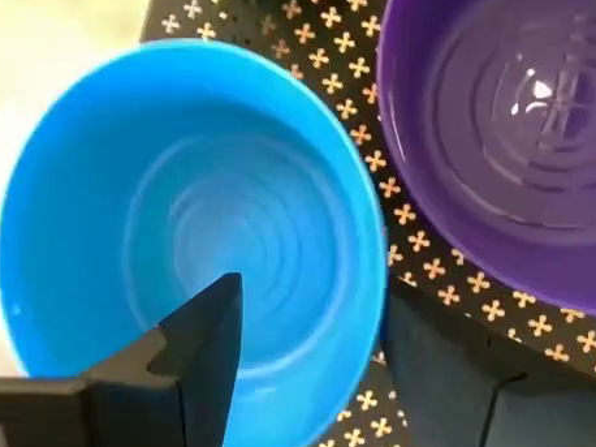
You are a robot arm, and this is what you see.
In the frame, are the gripper jaws left or right of the purple bowl seen at (548, 129)?
[A] right [B] left
Answer: B
Is the blue bowl seen at (185, 209) to be moved right or left in the image to line up with the gripper, which stays still?
[A] right [B] left
Answer: A
Will the fingertips stop short of the blue bowl seen at (185, 209) if the gripper is pushed forward 4 in?
[A] Yes [B] No
Answer: B
Considering only the image's vertical axis, to reach the purple bowl seen at (548, 129), which way does the blue bowl seen at (185, 209) need to move?
[A] up [B] down
Answer: A
